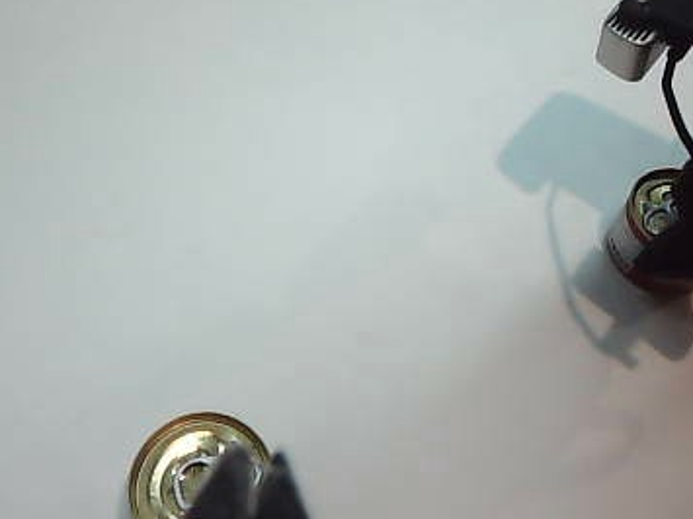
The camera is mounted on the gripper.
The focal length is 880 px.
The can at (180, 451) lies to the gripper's left.
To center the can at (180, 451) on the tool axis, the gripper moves 2.1 in to the left and 7.3 in down.
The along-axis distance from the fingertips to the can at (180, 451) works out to 6.5 in.
